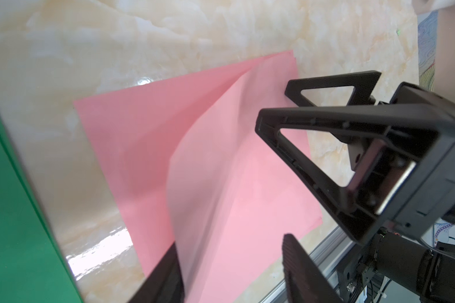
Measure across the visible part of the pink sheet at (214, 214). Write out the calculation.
Actual span ≈ 19.5 cm
Edge pixels: (183, 76), (234, 299)
Span in the image = √((234 - 183)² + (299 - 76)²) = 229 px
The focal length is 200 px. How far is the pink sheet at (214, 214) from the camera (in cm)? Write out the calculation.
Distance = focal length · actual span / span in the image = 200 · 19.5 / 229 = 17.0 cm
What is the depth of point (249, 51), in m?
0.176
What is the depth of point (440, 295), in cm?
23.4
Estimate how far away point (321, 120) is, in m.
0.095
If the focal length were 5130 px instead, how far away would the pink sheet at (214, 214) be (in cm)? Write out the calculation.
Distance = focal length · actual span / span in the image = 5130 · 19.5 / 229 = 436.8 cm
